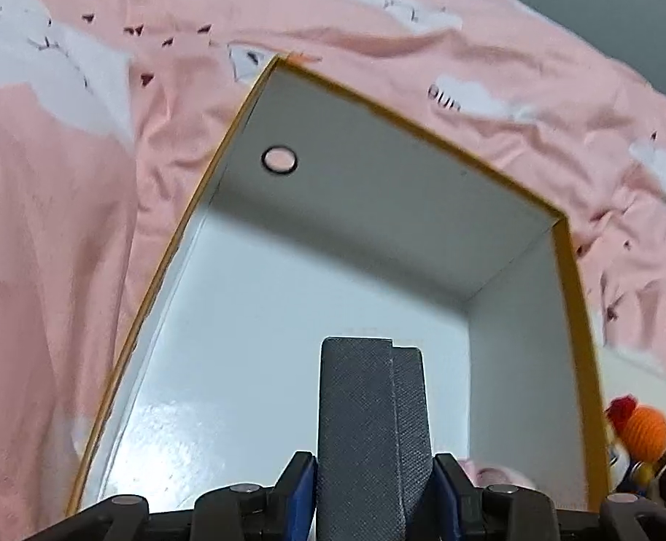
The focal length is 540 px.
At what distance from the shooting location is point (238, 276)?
1.057 ft

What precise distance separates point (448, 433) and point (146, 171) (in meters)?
0.26

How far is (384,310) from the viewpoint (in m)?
0.35

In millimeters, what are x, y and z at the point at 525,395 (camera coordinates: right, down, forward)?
(110, 70, 290)

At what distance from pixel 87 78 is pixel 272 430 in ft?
0.79

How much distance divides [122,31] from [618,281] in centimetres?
50.4

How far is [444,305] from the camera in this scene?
1.243 ft

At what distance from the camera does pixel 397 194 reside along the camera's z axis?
0.33m

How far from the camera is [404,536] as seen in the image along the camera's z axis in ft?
0.36

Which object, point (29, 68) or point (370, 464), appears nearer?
point (370, 464)

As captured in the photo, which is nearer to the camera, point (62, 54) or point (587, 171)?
point (62, 54)

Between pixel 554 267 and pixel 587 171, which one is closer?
pixel 554 267

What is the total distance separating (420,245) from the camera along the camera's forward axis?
0.36m

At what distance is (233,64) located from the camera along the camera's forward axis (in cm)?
40.8

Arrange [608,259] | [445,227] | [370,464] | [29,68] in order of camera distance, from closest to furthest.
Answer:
[370,464] → [29,68] → [445,227] → [608,259]

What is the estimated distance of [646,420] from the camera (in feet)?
0.99

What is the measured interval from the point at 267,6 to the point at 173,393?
0.40 m

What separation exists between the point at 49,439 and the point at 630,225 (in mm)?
557

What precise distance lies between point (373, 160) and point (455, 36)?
0.37 meters

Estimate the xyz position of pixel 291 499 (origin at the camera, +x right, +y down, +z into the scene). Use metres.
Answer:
(-0.009, 0.045, 0.101)

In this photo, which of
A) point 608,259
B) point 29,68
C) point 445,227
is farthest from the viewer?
point 608,259

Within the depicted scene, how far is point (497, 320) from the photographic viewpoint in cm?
34.7

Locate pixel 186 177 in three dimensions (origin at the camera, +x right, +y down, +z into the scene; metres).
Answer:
(-0.096, -0.062, 0.343)
